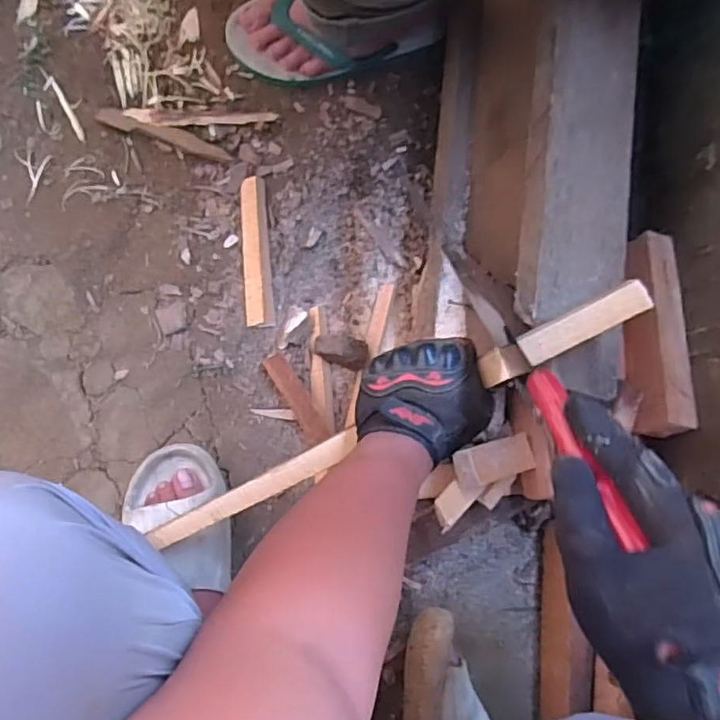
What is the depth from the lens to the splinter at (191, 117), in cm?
74.2
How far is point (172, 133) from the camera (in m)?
0.729
